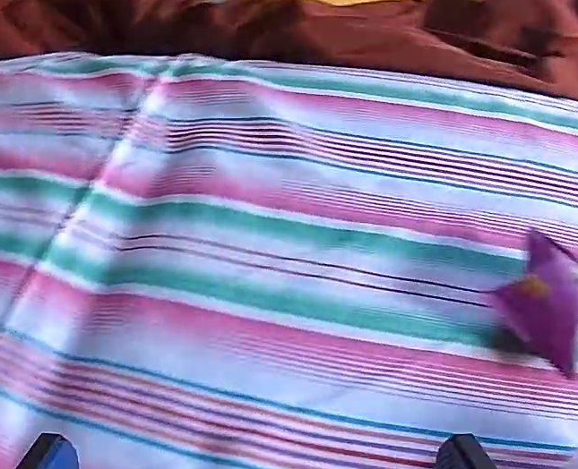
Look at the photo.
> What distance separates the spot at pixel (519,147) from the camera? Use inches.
13.2 in
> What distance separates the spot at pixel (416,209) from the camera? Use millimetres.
303 mm
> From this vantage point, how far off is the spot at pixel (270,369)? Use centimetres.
24.2 cm
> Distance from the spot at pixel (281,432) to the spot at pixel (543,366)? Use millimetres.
129 mm
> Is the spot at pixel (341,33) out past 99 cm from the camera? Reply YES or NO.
NO
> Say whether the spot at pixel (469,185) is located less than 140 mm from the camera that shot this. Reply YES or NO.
NO
